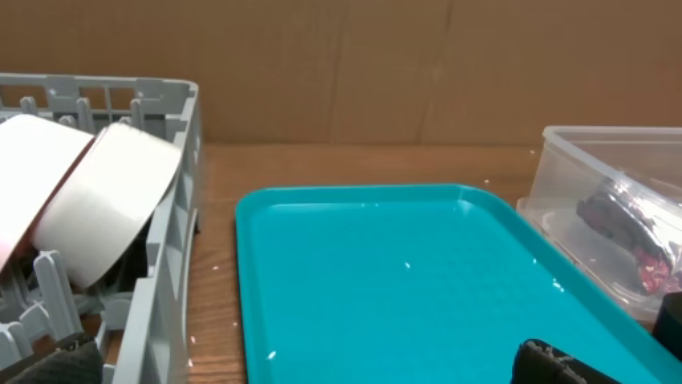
(1) Less than 19 inches between the lens and pixel x=289, y=380? (Y/N)
Solution: Y
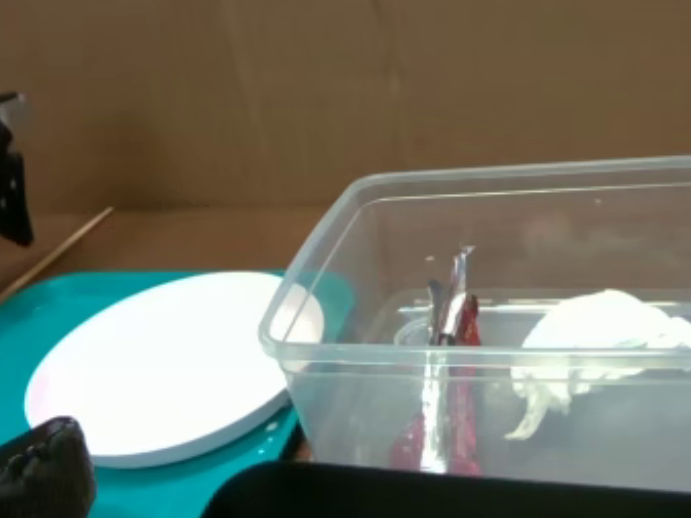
(2) Less than 8.9 inches between the lens and pixel x=421, y=226? (Y/N)
Solution: N
